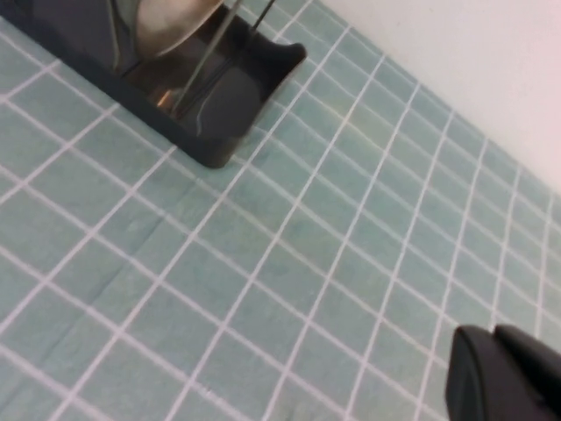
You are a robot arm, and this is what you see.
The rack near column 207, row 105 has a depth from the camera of 405 mm.
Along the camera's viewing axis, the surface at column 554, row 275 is 509 mm out.
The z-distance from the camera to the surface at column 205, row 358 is 301 mm.
